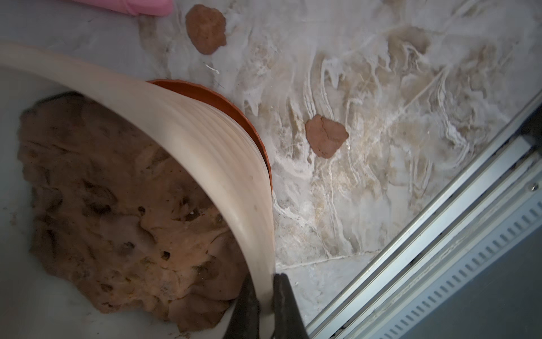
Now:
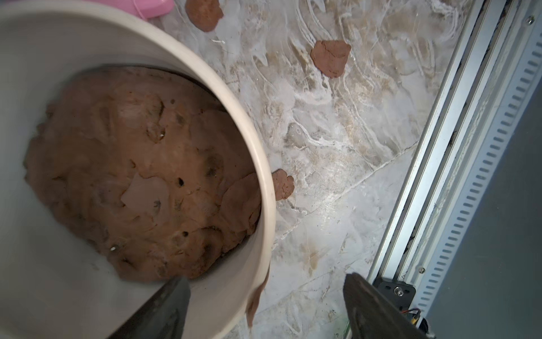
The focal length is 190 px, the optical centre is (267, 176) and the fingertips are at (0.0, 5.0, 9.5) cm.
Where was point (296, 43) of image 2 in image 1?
[294, 107]
